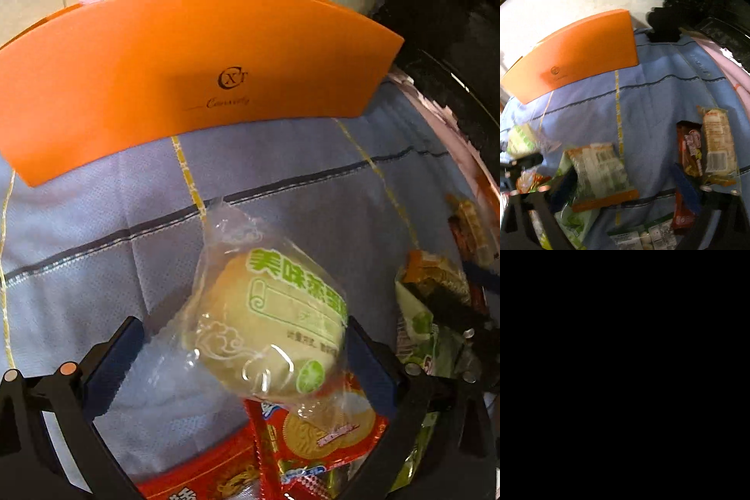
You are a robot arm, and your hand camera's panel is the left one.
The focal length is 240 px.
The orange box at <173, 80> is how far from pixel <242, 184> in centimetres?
Around 7.8 centimeters, point to point.
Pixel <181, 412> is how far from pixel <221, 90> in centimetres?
Around 18.8 centimeters, point to point.
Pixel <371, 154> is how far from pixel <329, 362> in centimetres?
Around 14.4 centimeters, point to point.
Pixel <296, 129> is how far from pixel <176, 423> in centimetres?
Around 18.9 centimeters, point to point.
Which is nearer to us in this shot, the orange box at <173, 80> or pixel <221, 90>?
The orange box at <173, 80> sits closer.
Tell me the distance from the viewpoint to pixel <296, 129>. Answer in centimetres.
The depth is 14.6 centimeters.
